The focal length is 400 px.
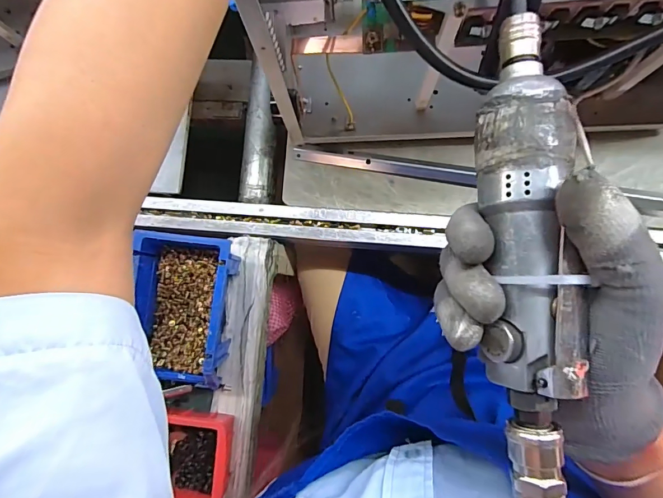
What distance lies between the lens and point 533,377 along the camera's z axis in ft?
0.570

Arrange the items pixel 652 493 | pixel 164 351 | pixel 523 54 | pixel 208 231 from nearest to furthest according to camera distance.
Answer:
pixel 523 54
pixel 652 493
pixel 164 351
pixel 208 231

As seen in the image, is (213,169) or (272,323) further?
(213,169)

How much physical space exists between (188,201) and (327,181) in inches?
7.31

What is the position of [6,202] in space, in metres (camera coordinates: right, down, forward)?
(-0.122, -0.017, 0.145)

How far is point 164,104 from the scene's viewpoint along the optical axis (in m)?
0.174

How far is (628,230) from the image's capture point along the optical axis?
153 millimetres

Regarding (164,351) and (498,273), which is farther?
(164,351)

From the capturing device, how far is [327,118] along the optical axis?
0.495m

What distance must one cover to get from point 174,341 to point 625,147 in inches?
23.19

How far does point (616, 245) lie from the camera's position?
154 millimetres

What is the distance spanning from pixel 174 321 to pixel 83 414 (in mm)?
314

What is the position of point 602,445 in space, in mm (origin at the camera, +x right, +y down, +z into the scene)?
(130, 95, 197)

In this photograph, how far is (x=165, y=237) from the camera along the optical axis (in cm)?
41.7

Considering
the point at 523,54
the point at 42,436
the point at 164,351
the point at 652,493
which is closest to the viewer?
the point at 42,436

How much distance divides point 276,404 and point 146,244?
1.624 feet

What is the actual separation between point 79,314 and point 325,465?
0.187 metres

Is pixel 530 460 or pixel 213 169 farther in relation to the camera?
pixel 213 169

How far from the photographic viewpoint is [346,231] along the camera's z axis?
49.9 cm

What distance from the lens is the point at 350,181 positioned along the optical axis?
502mm

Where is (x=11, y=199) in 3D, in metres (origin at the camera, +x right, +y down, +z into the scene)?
(-0.120, -0.019, 0.145)

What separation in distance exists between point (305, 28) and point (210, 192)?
49.5 cm

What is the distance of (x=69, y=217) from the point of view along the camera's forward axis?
15.4cm
